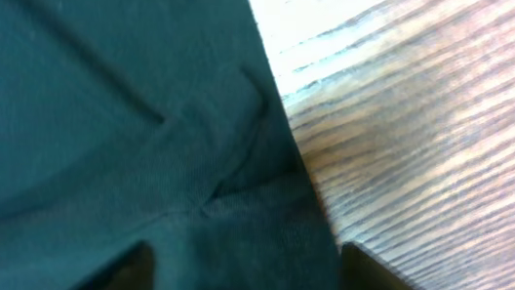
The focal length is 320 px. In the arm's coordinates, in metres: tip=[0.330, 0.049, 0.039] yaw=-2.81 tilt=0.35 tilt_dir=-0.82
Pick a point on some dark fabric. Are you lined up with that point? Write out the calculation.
Dark fabric: at (115, 143)
Going straight down, the gripper lands at: (262, 206)
Error right in the picture ≈ -0.071 m
Error up in the picture ≈ 0.028 m
Picture right, in the arm's axes = (cos(yaw), sin(yaw)) = (cos(-2.81), sin(-2.81)) = (-0.946, -0.326)
Picture up, in the arm's axes = (-sin(yaw), cos(yaw)) = (0.326, -0.946)
Move = error right * picture right + error up * picture up = -0.071 * (-0.946, -0.326) + 0.028 * (0.326, -0.946) = (0.076, -0.003) m
New position = tip + move = (0.330, 0.049) + (0.076, -0.003) = (0.406, 0.046) m
Distance to move = sqrt(0.076^2 + (-0.003)^2) = 0.076 m
Lined up (within 0.02 m)? 0.076 >= 0.02, so no
